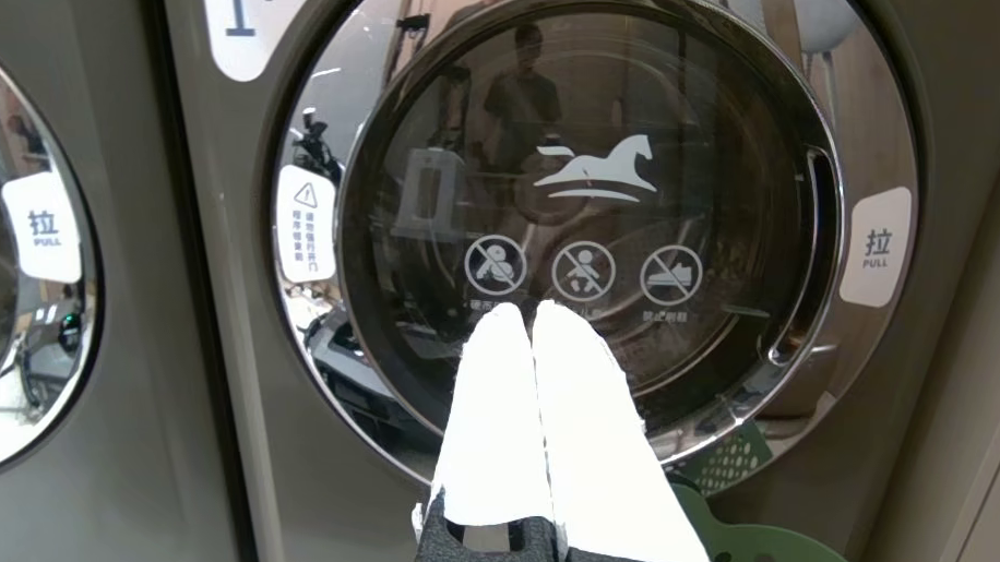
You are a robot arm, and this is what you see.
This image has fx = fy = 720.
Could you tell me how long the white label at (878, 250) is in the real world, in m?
0.095 m
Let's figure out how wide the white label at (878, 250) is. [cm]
4.8 cm
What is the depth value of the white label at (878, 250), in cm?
58.2 cm
